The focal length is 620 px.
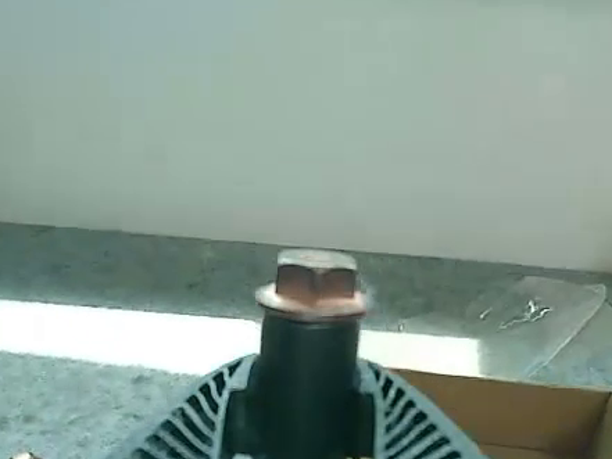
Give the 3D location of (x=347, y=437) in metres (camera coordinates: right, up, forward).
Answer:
(0.008, -0.040, 0.118)

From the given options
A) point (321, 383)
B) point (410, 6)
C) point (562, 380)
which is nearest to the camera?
point (321, 383)

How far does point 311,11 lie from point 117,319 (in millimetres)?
256

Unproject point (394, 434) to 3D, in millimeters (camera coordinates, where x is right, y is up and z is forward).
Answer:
(14, -33, 100)

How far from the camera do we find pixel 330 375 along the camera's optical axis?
0.11m

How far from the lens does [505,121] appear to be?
0.47 metres

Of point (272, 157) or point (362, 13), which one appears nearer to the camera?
point (362, 13)

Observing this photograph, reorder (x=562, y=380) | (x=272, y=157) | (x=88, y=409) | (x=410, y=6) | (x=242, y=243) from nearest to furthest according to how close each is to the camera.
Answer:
(x=88, y=409), (x=562, y=380), (x=410, y=6), (x=272, y=157), (x=242, y=243)

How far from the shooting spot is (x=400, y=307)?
46.7 cm

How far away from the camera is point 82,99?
19.78 inches

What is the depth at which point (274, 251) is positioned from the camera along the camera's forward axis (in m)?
0.53

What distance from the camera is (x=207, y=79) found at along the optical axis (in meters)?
0.48

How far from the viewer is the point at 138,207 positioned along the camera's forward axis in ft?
1.78

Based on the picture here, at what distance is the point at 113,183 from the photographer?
0.53 metres

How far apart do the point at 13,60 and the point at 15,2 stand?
0.04 meters

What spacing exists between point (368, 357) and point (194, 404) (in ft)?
1.03

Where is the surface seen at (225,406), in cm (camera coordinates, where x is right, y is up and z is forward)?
(-1.4, -3.1, 10.9)

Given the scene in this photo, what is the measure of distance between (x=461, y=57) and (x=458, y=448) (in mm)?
401

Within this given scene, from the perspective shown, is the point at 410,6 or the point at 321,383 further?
the point at 410,6

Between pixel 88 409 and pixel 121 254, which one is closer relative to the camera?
pixel 88 409

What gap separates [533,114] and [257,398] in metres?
0.41

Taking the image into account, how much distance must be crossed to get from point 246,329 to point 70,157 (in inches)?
8.56

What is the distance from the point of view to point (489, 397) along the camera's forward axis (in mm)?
332
